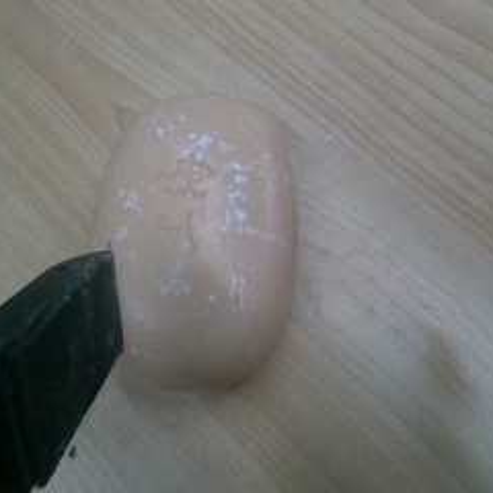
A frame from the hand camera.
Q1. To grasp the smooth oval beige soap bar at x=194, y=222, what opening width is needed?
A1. In reality, the smooth oval beige soap bar at x=194, y=222 is 54 millimeters wide.

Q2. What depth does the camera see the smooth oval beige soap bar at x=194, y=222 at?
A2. The scene depth at the smooth oval beige soap bar at x=194, y=222 is 117 millimeters.

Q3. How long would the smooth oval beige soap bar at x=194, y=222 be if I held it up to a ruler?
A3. The estimate for the length of the smooth oval beige soap bar at x=194, y=222 is 83 millimeters.

